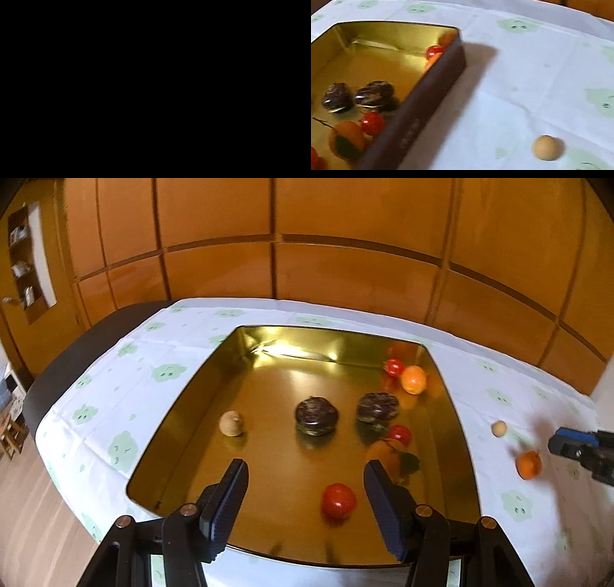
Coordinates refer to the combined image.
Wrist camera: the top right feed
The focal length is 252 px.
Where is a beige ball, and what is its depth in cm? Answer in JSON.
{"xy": [547, 147], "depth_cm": 22.3}
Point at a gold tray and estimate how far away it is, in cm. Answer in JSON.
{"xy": [408, 132], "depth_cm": 24.2}
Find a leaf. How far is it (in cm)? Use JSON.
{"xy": [347, 141], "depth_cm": 22.9}
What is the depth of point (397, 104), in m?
0.30
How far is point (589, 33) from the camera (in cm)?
34.8
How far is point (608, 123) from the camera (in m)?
0.25
